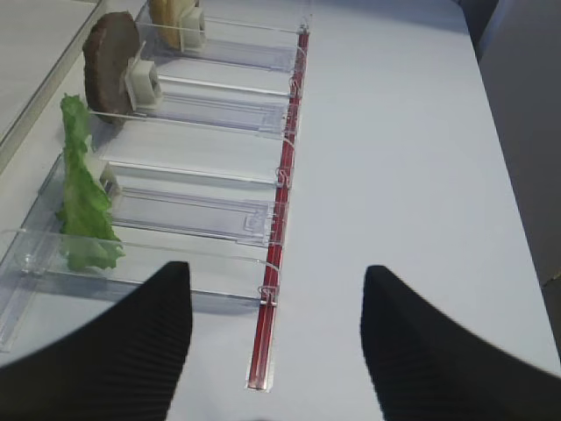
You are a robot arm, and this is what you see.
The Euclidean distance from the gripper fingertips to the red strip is 17.5 cm.
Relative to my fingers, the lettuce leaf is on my left.
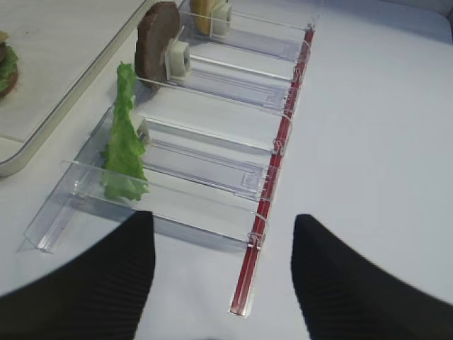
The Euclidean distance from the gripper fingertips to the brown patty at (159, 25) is 27.5 cm.
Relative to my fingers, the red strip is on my right.
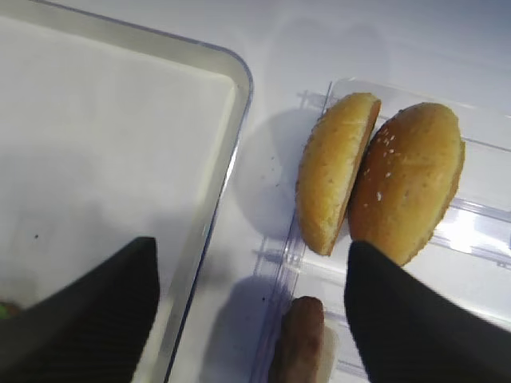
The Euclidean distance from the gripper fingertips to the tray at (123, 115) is 21.7 cm.
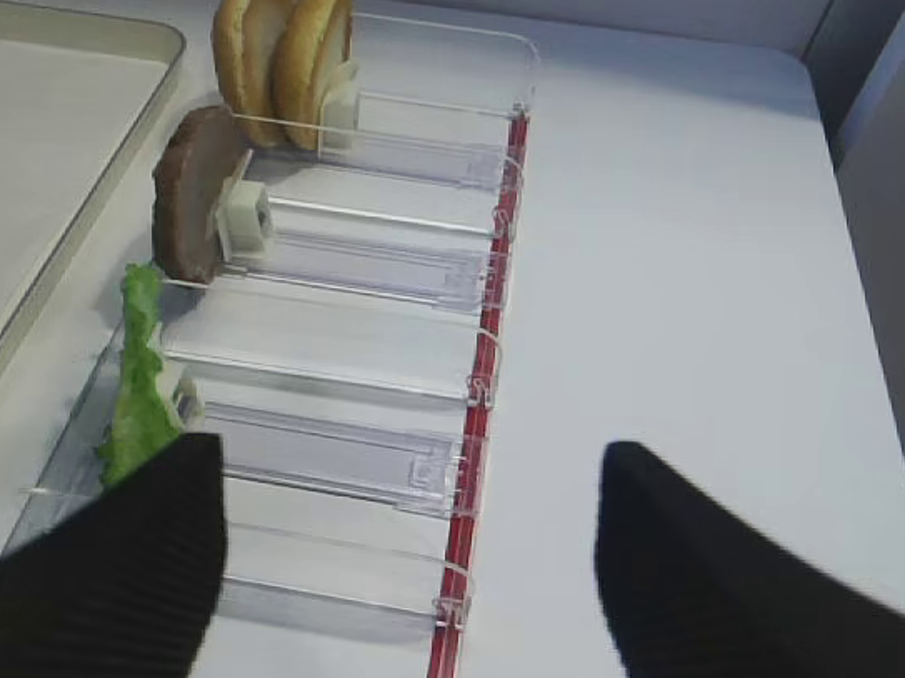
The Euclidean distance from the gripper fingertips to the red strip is 22.5 cm.
